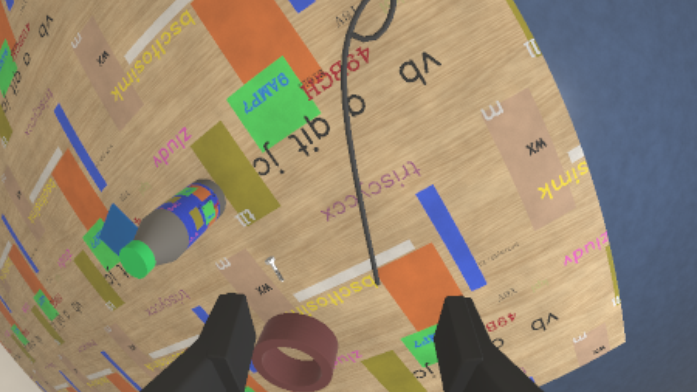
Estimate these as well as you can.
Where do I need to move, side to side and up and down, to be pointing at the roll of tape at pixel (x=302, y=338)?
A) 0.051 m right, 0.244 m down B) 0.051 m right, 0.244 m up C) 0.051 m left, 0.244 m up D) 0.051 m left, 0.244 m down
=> D
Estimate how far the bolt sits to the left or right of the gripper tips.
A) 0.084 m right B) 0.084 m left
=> B
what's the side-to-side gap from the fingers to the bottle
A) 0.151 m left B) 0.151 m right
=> A
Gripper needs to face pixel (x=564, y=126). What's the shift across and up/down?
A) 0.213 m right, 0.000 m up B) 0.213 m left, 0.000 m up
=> A
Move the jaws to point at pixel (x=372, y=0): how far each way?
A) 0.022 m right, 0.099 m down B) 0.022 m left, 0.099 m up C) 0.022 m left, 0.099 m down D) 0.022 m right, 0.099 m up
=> D
